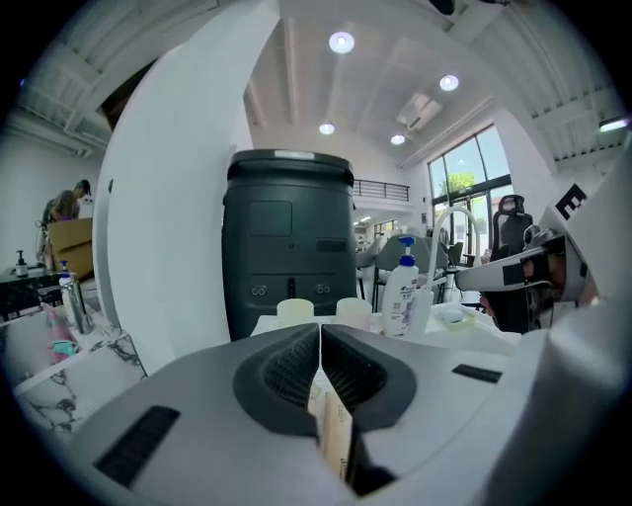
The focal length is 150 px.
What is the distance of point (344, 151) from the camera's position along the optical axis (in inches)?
201.34

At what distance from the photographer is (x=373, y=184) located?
5.707 metres

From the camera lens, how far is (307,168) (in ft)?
1.599

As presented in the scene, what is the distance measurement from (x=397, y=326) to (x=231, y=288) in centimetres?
53.4

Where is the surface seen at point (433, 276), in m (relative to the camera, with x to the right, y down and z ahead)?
(0.306, 0.068, 0.337)

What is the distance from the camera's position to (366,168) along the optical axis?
5417mm

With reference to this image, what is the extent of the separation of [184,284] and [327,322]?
0.363 meters

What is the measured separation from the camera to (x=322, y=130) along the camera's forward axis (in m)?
4.544

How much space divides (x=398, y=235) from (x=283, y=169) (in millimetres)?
836

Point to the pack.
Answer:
(336,436)

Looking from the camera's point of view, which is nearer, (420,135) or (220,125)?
(220,125)

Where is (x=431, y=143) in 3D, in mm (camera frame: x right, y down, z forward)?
(4054, -3847, 3880)

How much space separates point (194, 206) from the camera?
0.283m

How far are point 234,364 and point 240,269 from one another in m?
0.492

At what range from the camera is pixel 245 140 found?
212.9 centimetres

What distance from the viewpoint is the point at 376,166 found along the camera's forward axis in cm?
543.7

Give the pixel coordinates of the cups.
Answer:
(294, 313)

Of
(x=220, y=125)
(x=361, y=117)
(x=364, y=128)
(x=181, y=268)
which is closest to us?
(x=181, y=268)

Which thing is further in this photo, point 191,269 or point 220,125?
point 220,125
